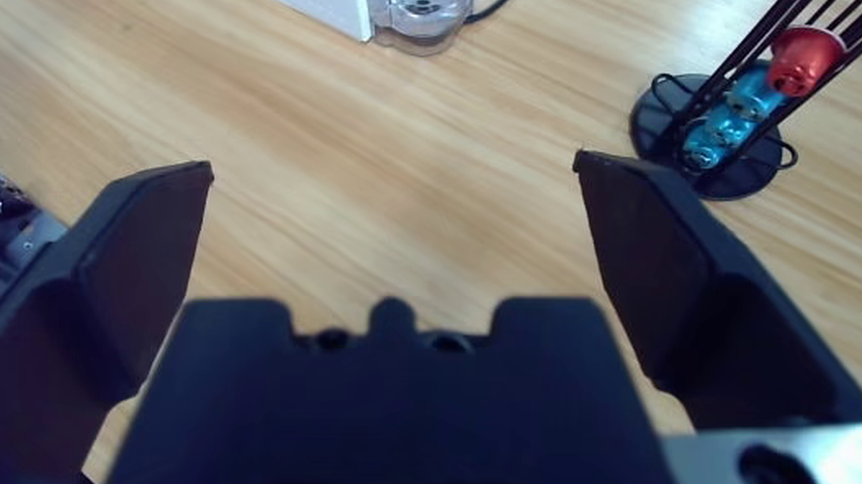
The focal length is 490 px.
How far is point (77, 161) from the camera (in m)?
0.403
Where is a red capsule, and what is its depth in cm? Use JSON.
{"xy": [807, 51], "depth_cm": 25.1}
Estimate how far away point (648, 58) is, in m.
0.418
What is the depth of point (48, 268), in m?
0.071
